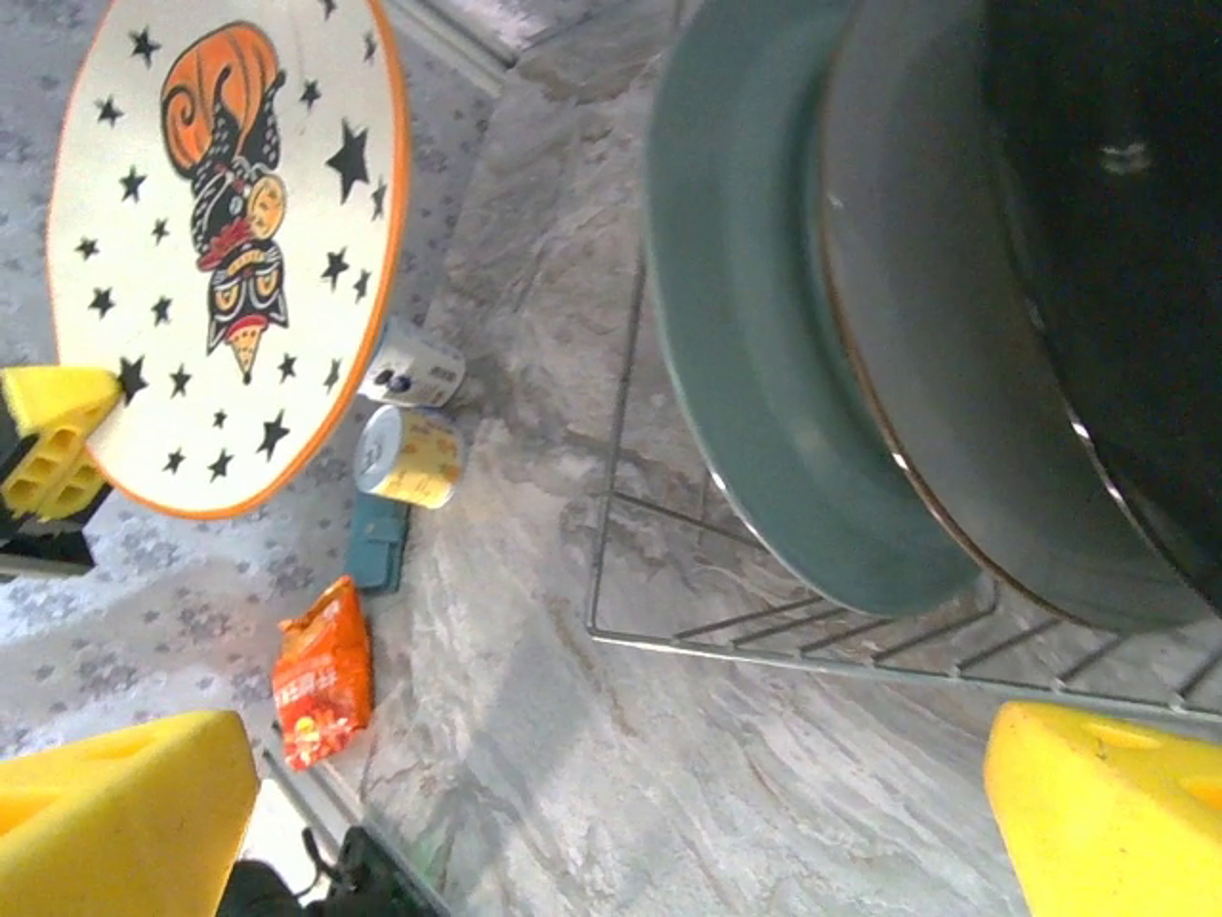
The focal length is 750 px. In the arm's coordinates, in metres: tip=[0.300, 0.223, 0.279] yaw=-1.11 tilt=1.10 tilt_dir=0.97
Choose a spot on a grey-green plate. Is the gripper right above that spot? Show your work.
Grey-green plate: at (955, 381)
Spot straight below the gripper: (1139, 779)
Offset right in the image ≈ 0.023 m (measured in the arm's xy plane; from this camera angle, the point appears left of the landing spot)
Offset up in the image ≈ 0.081 m
Image right, in the arm's axes = (cos(yaw), sin(yaw)) = (cos(-1.11), sin(-1.11)) = (0.445, -0.896)
Image up, in the arm's axes = (-sin(yaw), cos(yaw)) = (0.896, 0.445)
Move = offset right · image right + offset up · image up = 0.023 · (0.445, -0.896) + 0.081 · (0.896, 0.445) = (0.083, 0.015) m
Target = tip + move = (0.300, 0.223) + (0.083, 0.015) = (0.383, 0.238) m
Length of the move = √(0.083² + 0.015²) = 0.084 m
Lined up (within 0.02 m)? 0.084 ≥ 0.02, so no
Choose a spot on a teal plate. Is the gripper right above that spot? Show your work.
Teal plate: at (762, 344)
Spot straight below the gripper: (1139, 779)
Offset right in the image ≈ -0.017 m
Offset up in the image ≈ 0.103 m
Image right, in the arm's axes = (cos(yaw), sin(yaw)) = (cos(-1.11), sin(-1.11)) = (0.445, -0.896)
Image up, in the arm's axes = (-sin(yaw), cos(yaw)) = (0.896, 0.445)
Move = offset right · image right + offset up · image up = -0.017 · (0.445, -0.896) + 0.103 · (0.896, 0.445) = (0.085, 0.061) m
Target = tip + move = (0.300, 0.223) + (0.085, 0.061) = (0.385, 0.284) m
Length of the move = √(0.085² + 0.061²) = 0.105 m
Lined up (within 0.02 m)? 0.105 ≥ 0.02, so no
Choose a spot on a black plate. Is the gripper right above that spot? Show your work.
Black plate: at (1108, 249)
Spot straight below the gripper: (1139, 779)
Offset right in the image ≈ 0.060 m (measured in the arm's xy plane; from this camera angle, the point appears left of the landing spot)
Offset up in the image ≈ 0.086 m
Image right, in the arm's axes = (cos(yaw), sin(yaw)) = (cos(-1.11), sin(-1.11)) = (0.445, -0.896)
Image up, in the arm's axes = (-sin(yaw), cos(yaw)) = (0.896, 0.445)
Move = offset right · image right + offset up · image up = 0.060 · (0.445, -0.896) + 0.086 · (0.896, 0.445) = (0.104, -0.015) m
Target = tip + move = (0.300, 0.223) + (0.104, -0.015) = (0.404, 0.208) m
Length of the move = √(0.104² + (-0.015)²) = 0.105 m
Lined up (within 0.02 m)? 0.105 ≥ 0.02, so no
